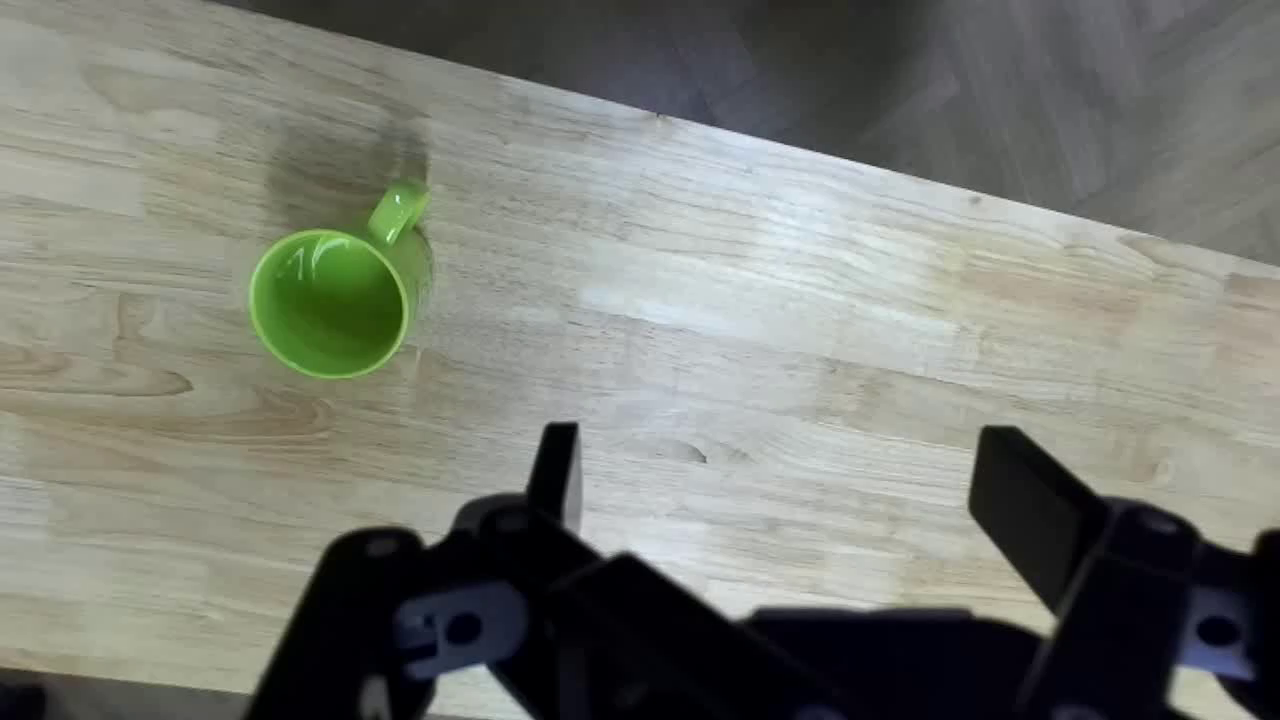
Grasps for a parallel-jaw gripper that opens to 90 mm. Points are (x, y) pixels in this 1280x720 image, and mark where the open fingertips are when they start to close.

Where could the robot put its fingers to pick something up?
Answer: [[273, 234], [430, 283]]

